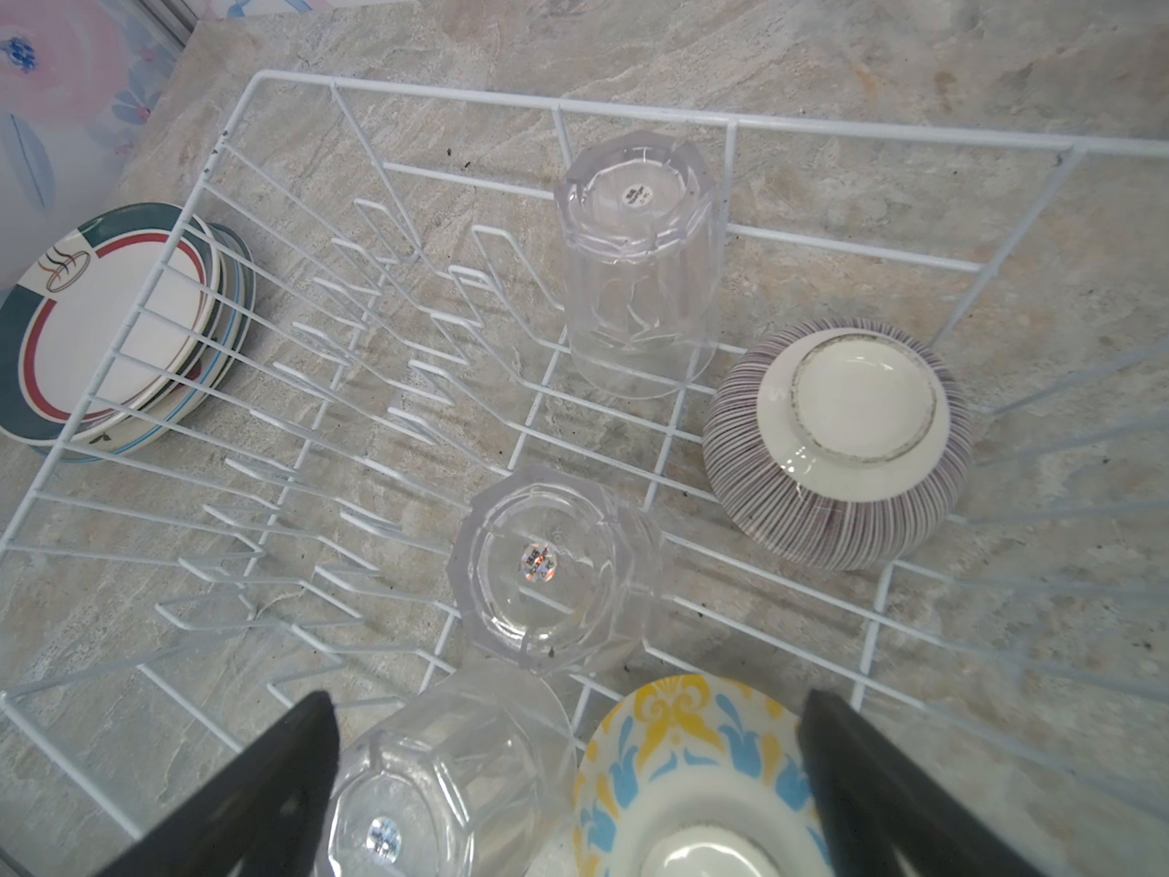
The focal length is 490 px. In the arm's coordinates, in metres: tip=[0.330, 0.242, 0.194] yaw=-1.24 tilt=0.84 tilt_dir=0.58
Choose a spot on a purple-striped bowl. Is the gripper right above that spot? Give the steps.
Purple-striped bowl: at (836, 448)
Going straight down, the gripper lands at: (653, 658)
Offset right in the picture ≈ 0.081 m
Offset up in the picture ≈ 0.074 m
Picture right, in the arm's axes = (cos(yaw), sin(yaw)) = (cos(-1.24), sin(-1.24)) = (0.325, -0.946)
Picture up, in the arm's axes = (-sin(yaw), cos(yaw)) = (0.946, 0.325)
Move = offset right × picture right + offset up × picture up = 0.081 × (0.325, -0.946) + 0.074 × (0.946, 0.325) = (0.096, -0.053) m
New position = tip + move = (0.330, 0.242) + (0.096, -0.053) = (0.426, 0.189) m
Length of the move = √(0.096² + (-0.053)²) = 0.110 m
Lined up (within 0.02 m)? 0.110 ≥ 0.02, so no
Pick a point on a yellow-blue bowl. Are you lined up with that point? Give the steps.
Yellow-blue bowl: at (695, 783)
Going straight down, the gripper lands at: (653, 658)
Offset right in the picture ≈ 0.020 m
Offset up in the picture ≈ -0.034 m
Picture right, in the arm's axes = (cos(yaw), sin(yaw)) = (cos(-1.24), sin(-1.24)) = (0.325, -0.946)
Picture up, in the arm's axes = (-sin(yaw), cos(yaw)) = (0.946, 0.325)
Move = offset right × picture right + offset up × picture up = 0.020 × (0.325, -0.946) + (-0.034) × (0.946, 0.325) = (-0.026, -0.030) m
New position = tip + move = (0.330, 0.242) + (-0.026, -0.030) = (0.304, 0.212) m
Length of the move = √((-0.026)² + (-0.030)²) = 0.040 m
Lined up (within 0.02 m)? 0.040 ≥ 0.02, so no
